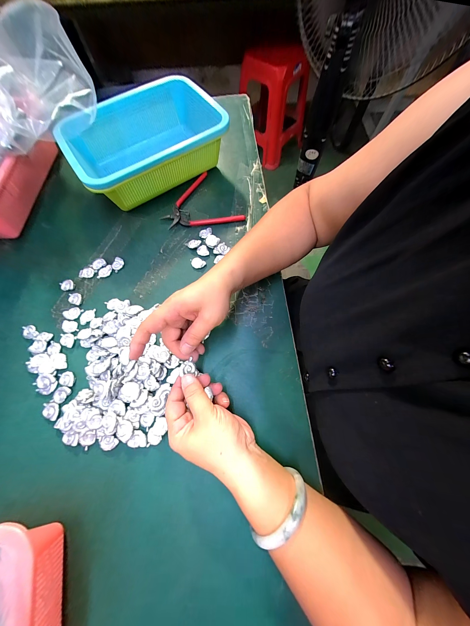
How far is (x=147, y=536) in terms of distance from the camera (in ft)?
0.760

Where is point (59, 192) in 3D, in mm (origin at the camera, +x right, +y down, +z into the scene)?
(-353, -241, 417)

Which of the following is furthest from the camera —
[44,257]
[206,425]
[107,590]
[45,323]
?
[44,257]

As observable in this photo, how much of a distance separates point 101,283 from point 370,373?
38.7cm

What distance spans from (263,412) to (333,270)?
194 mm

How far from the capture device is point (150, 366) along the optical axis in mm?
282

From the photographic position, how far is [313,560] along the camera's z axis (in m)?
0.171

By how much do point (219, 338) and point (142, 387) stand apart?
0.122 meters

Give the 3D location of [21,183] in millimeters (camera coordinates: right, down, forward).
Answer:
(-369, -225, 360)

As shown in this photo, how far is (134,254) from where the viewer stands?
1.195 feet

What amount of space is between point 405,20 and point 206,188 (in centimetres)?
50.3

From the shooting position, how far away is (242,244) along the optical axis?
0.935 feet

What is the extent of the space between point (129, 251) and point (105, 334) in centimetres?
15.4

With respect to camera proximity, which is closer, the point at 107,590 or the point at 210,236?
the point at 107,590

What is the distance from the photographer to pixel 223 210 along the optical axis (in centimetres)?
39.4

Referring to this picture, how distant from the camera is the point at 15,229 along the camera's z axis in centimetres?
37.2

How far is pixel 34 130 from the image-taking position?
287mm

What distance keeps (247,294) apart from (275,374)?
126 mm

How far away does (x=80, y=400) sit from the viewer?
0.268 meters

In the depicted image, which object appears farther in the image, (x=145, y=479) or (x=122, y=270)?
(x=122, y=270)

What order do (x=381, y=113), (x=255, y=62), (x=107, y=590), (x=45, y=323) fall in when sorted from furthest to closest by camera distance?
(x=381, y=113)
(x=255, y=62)
(x=45, y=323)
(x=107, y=590)

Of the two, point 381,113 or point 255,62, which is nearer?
point 255,62

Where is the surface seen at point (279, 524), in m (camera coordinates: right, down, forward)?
(0.038, 0.180, 0.177)
